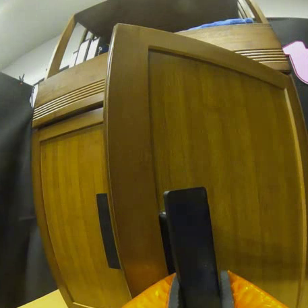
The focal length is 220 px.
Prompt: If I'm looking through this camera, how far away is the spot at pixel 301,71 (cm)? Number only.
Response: 75.5

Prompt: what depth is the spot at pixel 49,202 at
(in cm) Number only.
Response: 44.2

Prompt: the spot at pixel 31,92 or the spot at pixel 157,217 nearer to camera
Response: spot at pixel 157,217

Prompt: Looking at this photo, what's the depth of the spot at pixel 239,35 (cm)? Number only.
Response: 34.2

